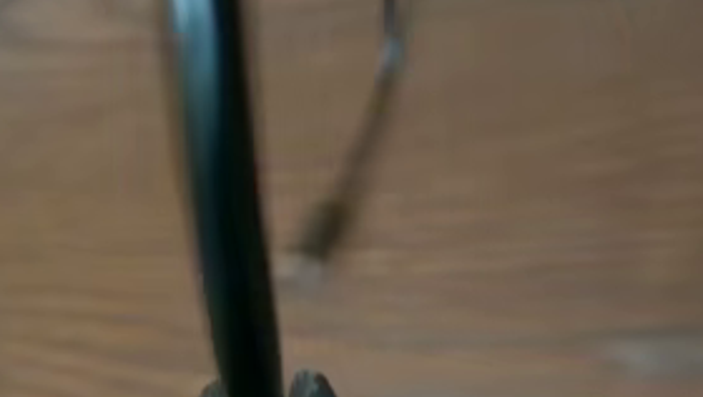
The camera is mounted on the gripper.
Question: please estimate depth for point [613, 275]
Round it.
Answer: The camera sees point [613, 275] at a depth of 33cm.

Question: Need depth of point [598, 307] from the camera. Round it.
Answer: In this image, the depth of point [598, 307] is roughly 33cm.

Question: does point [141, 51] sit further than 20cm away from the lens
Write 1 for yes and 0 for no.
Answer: 1

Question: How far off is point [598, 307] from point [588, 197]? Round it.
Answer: As the crow flies, point [588, 197] to point [598, 307] is 4cm.

